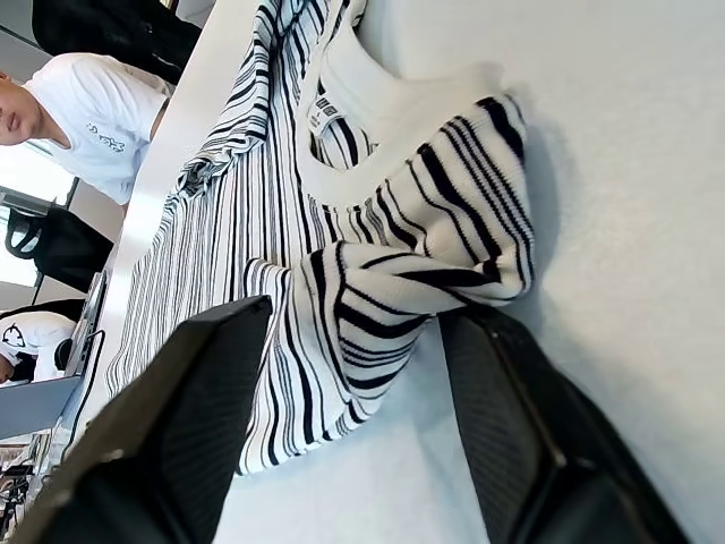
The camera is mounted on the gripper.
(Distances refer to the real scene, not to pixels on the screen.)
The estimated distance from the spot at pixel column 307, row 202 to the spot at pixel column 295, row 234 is 1.7 centimetres.
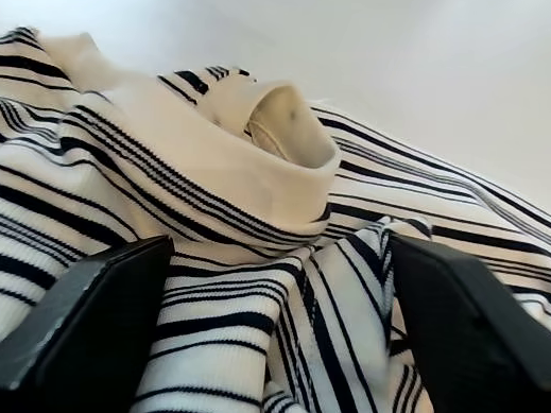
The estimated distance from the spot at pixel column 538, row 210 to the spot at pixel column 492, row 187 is 2.6 centimetres.
